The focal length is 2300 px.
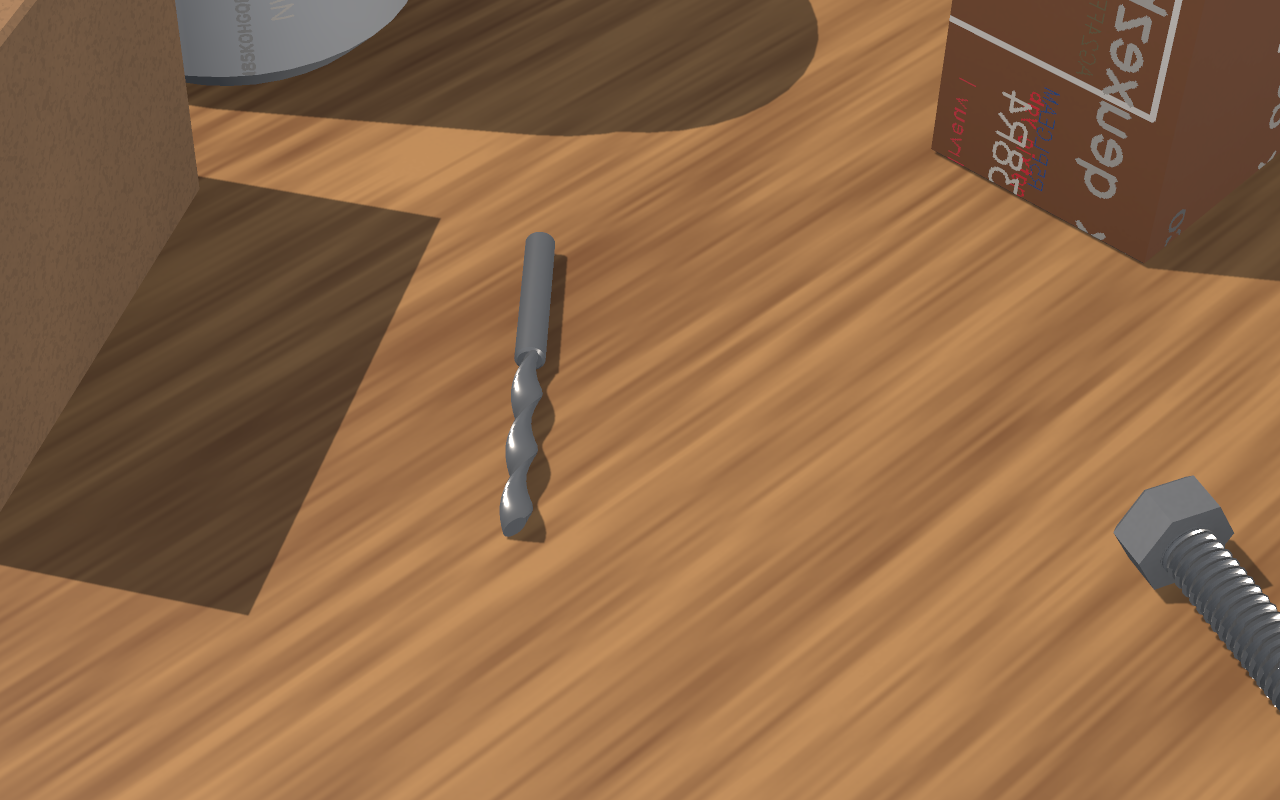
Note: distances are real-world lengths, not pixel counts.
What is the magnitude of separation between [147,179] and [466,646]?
8.9 cm

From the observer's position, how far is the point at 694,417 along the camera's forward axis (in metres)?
0.317

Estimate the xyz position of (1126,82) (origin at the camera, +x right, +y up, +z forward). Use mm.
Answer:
(69, 45, 327)

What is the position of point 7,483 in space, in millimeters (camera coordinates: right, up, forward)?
(-82, -11, 299)

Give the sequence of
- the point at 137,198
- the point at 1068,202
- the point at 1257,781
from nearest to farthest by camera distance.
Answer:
the point at 1257,781, the point at 137,198, the point at 1068,202

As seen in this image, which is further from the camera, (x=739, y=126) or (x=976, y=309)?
(x=739, y=126)

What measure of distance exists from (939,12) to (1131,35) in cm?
7.2

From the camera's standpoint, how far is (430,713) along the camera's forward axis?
0.911ft

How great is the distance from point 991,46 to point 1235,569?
9.5 centimetres

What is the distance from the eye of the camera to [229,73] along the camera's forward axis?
0.361 meters

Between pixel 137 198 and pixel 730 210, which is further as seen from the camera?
pixel 730 210

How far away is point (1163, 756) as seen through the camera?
27.6cm

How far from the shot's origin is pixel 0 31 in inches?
10.86

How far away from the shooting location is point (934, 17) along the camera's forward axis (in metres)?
0.389

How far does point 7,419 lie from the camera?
0.971 ft

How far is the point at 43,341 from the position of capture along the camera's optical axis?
302mm

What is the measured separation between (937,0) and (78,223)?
0.159m

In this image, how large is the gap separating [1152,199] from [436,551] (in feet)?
0.387

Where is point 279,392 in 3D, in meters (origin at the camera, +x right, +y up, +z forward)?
(-0.050, 0.001, 0.318)

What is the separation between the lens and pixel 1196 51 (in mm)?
317

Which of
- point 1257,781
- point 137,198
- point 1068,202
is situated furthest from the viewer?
point 1068,202

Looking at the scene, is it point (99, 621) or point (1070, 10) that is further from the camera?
point (1070, 10)

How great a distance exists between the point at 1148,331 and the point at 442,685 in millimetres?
119
